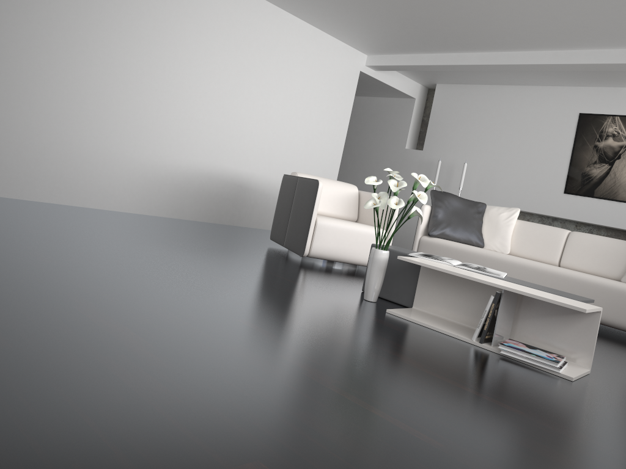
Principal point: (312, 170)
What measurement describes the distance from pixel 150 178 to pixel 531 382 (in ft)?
13.0

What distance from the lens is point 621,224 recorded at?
6050mm

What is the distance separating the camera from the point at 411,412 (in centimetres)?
156

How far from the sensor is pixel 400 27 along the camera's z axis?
586 centimetres

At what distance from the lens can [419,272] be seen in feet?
10.6

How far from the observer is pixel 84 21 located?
14.9ft

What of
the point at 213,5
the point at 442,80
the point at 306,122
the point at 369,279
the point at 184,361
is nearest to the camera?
the point at 184,361

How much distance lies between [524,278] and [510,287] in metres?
1.88

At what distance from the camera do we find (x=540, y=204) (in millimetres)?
6684

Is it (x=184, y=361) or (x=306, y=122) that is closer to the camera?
(x=184, y=361)

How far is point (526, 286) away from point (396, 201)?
0.80 metres

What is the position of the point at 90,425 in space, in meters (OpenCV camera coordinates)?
(-0.46, 0.53, 1.11)

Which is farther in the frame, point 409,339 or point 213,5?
point 213,5

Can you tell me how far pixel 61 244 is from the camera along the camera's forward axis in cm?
291

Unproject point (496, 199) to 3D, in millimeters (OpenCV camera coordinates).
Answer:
(2414, 387, 7073)

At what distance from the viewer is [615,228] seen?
241 inches

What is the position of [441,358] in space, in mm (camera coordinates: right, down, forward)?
(533, 783, 2231)

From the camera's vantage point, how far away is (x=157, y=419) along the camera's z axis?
1.20m

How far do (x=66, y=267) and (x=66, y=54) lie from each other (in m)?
2.66

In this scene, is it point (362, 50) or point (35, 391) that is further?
point (362, 50)

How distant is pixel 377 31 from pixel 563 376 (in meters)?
4.56

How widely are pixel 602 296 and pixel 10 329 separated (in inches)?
150

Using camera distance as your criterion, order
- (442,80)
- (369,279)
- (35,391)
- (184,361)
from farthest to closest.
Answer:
(442,80)
(369,279)
(184,361)
(35,391)
